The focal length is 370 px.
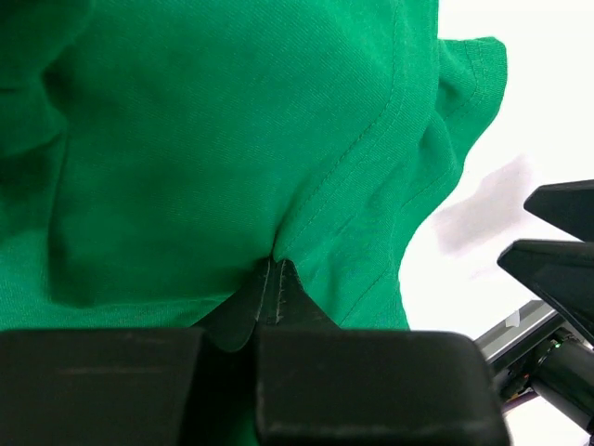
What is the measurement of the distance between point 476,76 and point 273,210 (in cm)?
10.1

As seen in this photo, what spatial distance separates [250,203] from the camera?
0.118 m

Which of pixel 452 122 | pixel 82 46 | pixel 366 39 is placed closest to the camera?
pixel 82 46

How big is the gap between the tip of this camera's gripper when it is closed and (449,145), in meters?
0.089

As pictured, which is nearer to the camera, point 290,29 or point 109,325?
point 290,29

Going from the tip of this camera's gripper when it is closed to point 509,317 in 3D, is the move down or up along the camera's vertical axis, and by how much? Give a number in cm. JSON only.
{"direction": "down", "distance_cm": 5.7}

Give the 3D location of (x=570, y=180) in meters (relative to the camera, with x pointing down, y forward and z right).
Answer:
(-0.030, 0.238, 0.185)

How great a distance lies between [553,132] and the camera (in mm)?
205

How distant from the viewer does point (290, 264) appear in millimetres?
136

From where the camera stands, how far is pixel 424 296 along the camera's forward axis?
0.217 metres

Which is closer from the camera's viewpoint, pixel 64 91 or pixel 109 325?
pixel 64 91

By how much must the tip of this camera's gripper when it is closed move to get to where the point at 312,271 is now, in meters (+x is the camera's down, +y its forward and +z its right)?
(0.003, 0.006, 0.015)

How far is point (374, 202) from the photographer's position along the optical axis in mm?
151

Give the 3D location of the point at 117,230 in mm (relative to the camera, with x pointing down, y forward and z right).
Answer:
(1, 110, -52)

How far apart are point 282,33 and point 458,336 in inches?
3.48

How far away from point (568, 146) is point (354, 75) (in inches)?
7.22

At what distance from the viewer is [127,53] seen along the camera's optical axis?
8.7cm

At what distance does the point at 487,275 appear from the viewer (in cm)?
24.3

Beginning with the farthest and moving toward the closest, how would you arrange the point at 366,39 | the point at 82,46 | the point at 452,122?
the point at 452,122 > the point at 366,39 > the point at 82,46

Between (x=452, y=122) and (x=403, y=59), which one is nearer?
(x=403, y=59)

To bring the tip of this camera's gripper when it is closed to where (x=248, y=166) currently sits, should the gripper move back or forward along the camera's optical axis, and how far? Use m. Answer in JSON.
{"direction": "back", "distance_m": 0.037}

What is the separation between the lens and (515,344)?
1.046ft

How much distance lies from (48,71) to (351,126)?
0.287 feet

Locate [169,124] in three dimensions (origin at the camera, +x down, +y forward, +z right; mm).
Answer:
(-27, 98, -33)

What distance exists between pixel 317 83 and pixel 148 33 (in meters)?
0.048

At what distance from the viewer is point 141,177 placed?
10.4 cm
